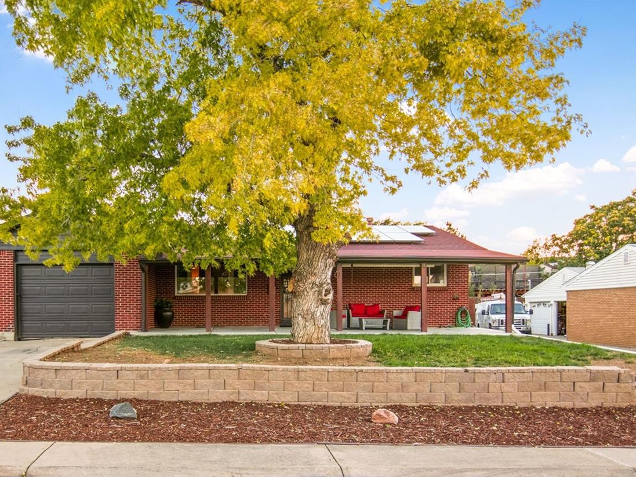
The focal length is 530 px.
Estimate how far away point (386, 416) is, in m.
6.715
